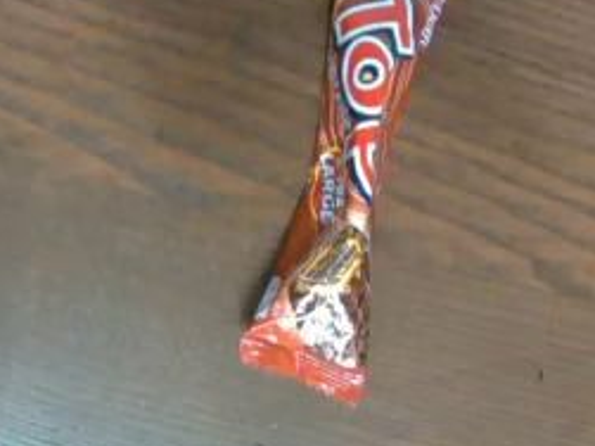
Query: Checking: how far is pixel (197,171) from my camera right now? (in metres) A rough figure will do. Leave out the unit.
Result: 0.32
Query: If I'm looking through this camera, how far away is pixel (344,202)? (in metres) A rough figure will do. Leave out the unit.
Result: 0.31
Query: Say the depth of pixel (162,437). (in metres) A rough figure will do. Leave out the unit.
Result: 0.31
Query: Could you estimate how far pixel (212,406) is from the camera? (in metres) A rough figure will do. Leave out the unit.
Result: 0.32
